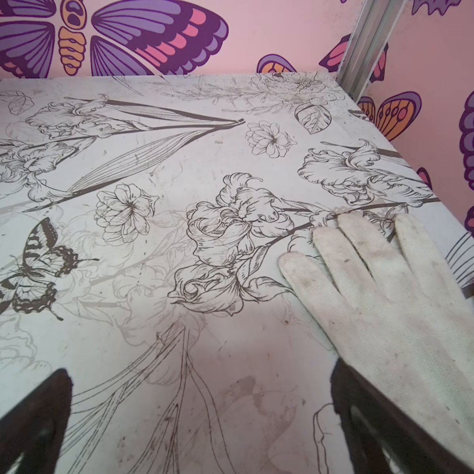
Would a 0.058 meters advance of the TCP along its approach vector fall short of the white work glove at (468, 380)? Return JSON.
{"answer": false}
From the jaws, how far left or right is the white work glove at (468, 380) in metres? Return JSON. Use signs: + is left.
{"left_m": -0.16}
